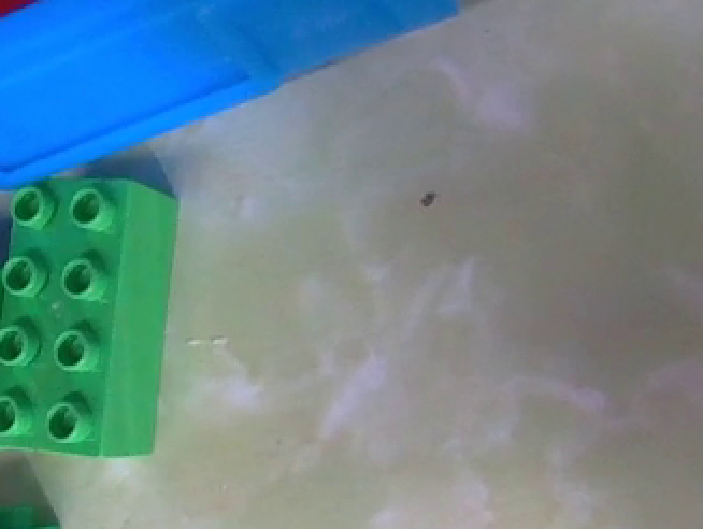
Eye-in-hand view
what depth is the studded green brick near (80, 319) at
1) 43.0 cm
2) 19.8 cm
-> 2
Determine the distance from the studded green brick near (80, 319) to the table near (671, 272).
1) 18.4 cm
2) 13.1 cm
-> 2
At what distance from the camera does pixel (682, 24) appear?
1) 17.9 cm
2) 34.6 cm
3) 66.6 cm
4) 9.3 cm
-> 1
From the camera's point of view, is pixel (63, 287) or pixel (643, 469) farther away?
1) pixel (63, 287)
2) pixel (643, 469)
-> 1
farther from camera: pixel (314, 153) than the table near (671, 272)?
1) No
2) Yes
-> 2
What distance is pixel (11, 317) from the camera at?
1) 13.8 cm
2) 20.4 cm
-> 2
